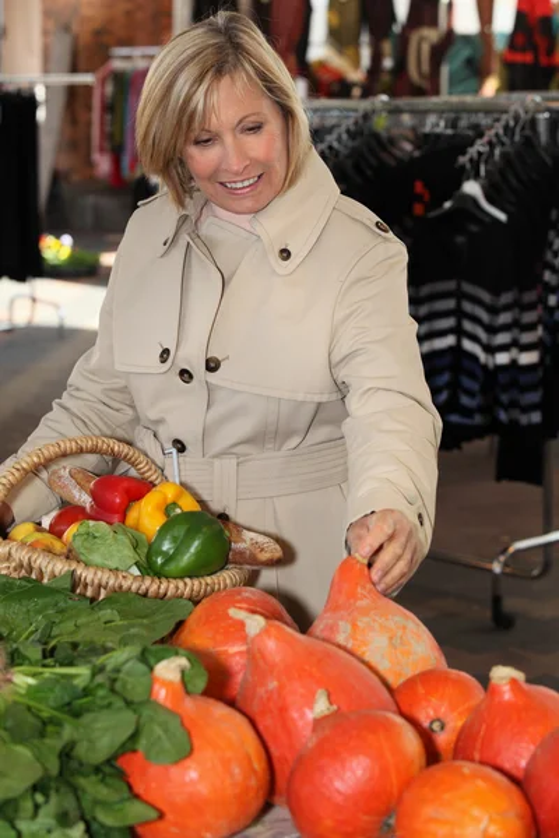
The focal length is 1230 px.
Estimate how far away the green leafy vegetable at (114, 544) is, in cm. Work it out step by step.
Edge pixels: (71, 540), (147, 552)
Physical size ≈ 10.6 cm
Apparent size = sqrt((147 - 71)^2 + (552 - 540)^2) = 77 px
Depth = focal length * physical size / apparent size = 1230 * 10.6 / 77 = 169.3 cm
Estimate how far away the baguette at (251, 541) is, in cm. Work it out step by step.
Edge pixels: (221, 520), (282, 559)
Physical size ≈ 10.7 cm
Apparent size = sqrt((282 - 221)^2 + (559 - 520)^2) = 72 px
Depth = focal length * physical size / apparent size = 1230 * 10.7 / 72 = 182.8 cm
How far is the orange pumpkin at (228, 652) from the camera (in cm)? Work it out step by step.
Edge pixels: (280, 603), (205, 694)
Physical size ≈ 13.9 cm
Apparent size = sqrt((280 - 205)^2 + (694 - 603)^2) = 118 px
Depth = focal length * physical size / apparent size = 1230 * 13.9 / 118 = 144.9 cm
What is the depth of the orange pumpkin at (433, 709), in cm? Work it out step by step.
Edge pixels: (405, 681), (451, 758)
Physical size ≈ 9.8 cm
Apparent size = sqrt((451 - 405)^2 + (758 - 681)^2) = 90 px
Depth = focal length * physical size / apparent size = 1230 * 9.8 / 90 = 133.9 cm
